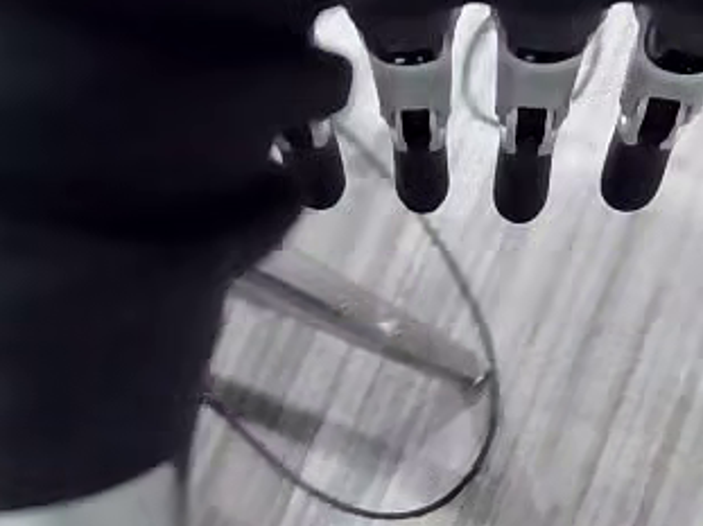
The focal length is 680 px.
From where the picture was taken, pixel (x=358, y=235) is about 73.0 cm away.
The range from the camera to pixel (x=265, y=211) is 6.3 cm.
As for pixel (x=550, y=215) and pixel (x=279, y=283), the farther away is pixel (x=550, y=215).
The depth of pixel (x=421, y=459) is 62.3 cm.
Pixel (x=466, y=330) lies at roughly 64.7 cm from the camera.
The distance between the lens and pixel (x=129, y=348) is 6.2 cm.
